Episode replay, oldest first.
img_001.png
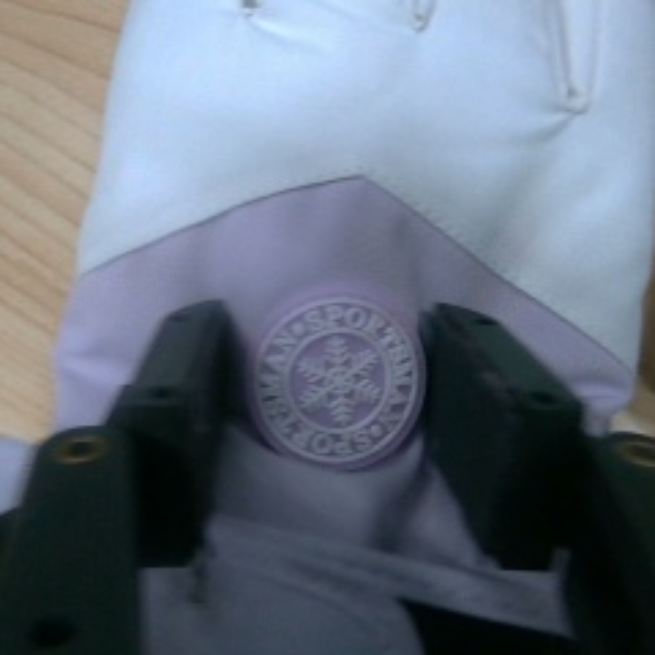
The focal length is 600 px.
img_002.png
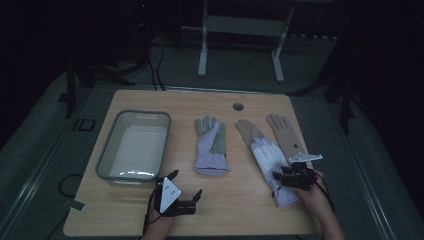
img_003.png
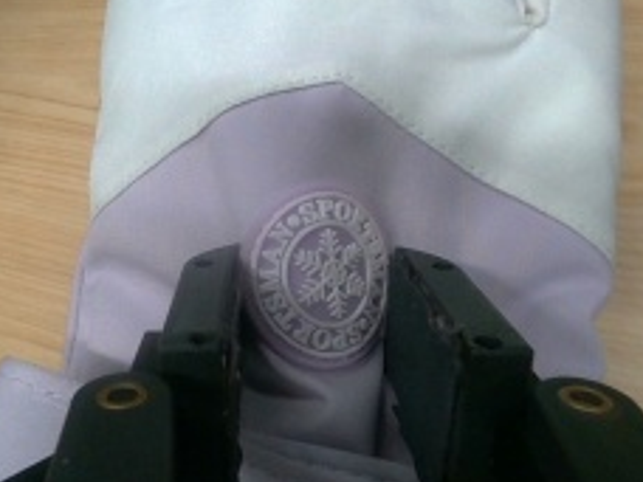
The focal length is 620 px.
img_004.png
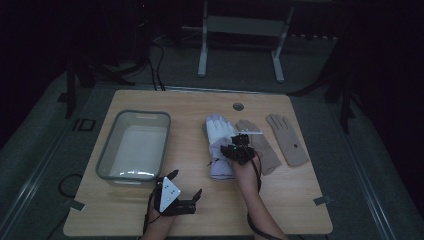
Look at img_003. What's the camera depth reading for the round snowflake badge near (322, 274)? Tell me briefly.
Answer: 3.8 inches from the camera.
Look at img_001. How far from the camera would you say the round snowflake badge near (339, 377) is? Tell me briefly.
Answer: 3.5 inches from the camera.
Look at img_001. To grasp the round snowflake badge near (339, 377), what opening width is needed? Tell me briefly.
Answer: Roughly 1.0 inches.
